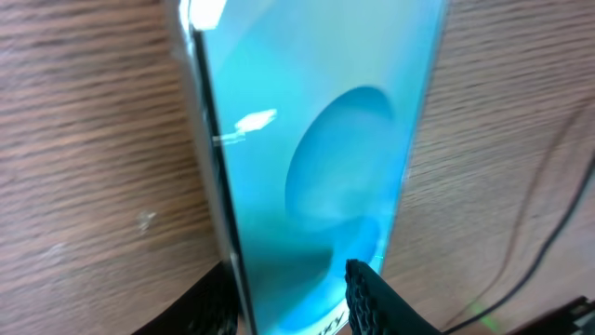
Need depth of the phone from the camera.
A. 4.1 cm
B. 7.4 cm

B

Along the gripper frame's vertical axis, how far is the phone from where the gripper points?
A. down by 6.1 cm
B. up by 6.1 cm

B

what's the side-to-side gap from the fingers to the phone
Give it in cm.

right by 0.3 cm

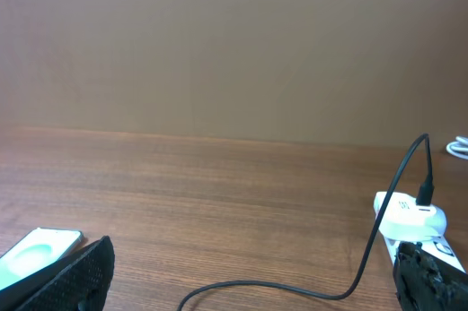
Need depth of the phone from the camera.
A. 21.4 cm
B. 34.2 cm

B

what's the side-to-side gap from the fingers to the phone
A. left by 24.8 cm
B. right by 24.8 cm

A

